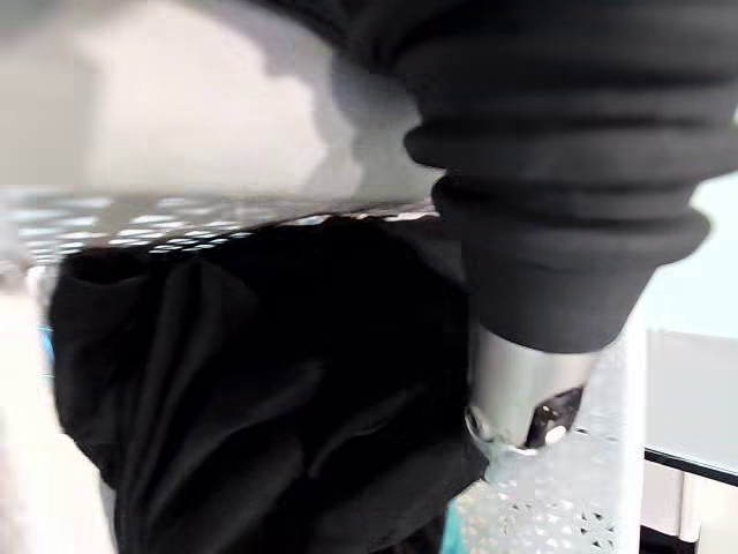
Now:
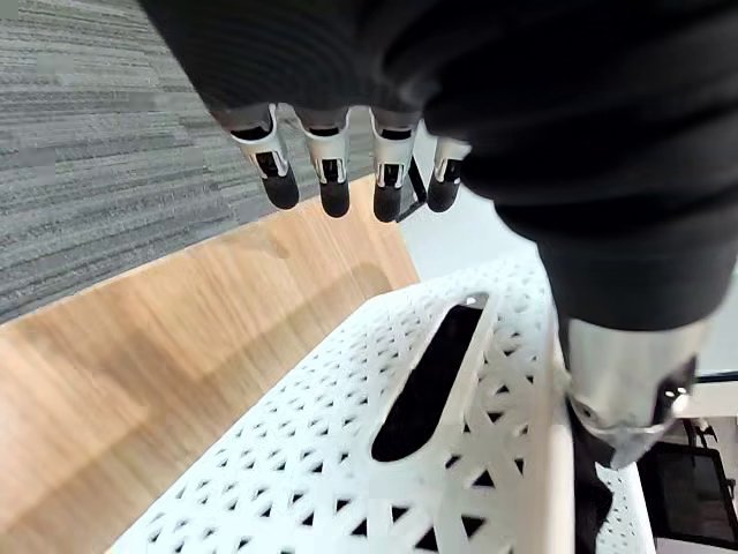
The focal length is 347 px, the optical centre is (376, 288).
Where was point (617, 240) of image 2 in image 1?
on the gripper
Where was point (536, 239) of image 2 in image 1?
on the gripper
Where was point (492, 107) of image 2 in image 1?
on the gripper
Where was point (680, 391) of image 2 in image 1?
on the gripper
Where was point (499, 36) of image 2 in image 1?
on the gripper
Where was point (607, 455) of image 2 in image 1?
on the gripper
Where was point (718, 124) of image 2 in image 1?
on the gripper
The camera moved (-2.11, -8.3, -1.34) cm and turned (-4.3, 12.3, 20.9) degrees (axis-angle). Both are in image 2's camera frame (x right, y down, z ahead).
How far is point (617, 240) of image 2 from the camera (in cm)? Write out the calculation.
In image 1: it moves with the camera, so can't triangulate
Estimated depth ≈ 5.0 cm
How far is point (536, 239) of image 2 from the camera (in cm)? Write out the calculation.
In image 1: it moves with the camera, so can't triangulate
Estimated depth ≈ 5.8 cm
